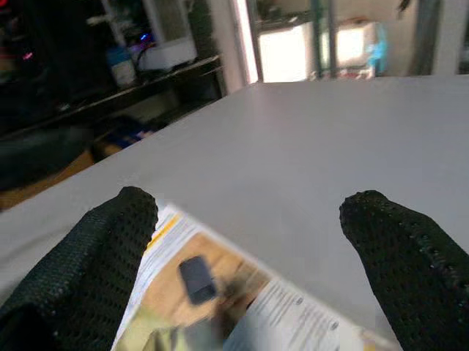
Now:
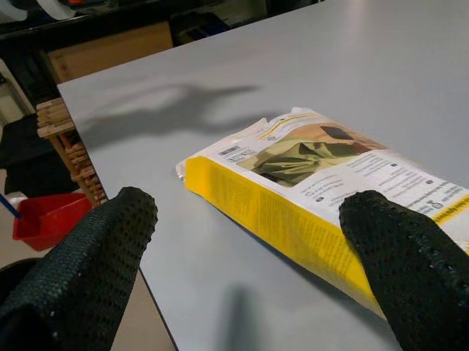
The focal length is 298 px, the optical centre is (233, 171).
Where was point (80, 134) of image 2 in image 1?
out of view
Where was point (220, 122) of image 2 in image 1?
hidden
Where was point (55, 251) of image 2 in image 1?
on the gripper
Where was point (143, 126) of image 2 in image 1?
hidden
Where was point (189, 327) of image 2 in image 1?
out of view
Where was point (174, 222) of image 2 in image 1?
out of view
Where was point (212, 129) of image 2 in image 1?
hidden
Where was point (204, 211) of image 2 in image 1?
out of view
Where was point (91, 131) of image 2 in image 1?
out of view
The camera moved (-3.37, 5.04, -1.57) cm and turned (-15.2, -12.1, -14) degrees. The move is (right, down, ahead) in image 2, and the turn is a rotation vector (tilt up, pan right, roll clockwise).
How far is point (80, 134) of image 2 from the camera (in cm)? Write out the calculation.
In image 1: out of view, so can't triangulate
Estimated depth ≈ 32.2 cm
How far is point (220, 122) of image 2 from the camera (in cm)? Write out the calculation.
In image 1: hidden, so can't triangulate
Estimated depth ≈ 28.5 cm
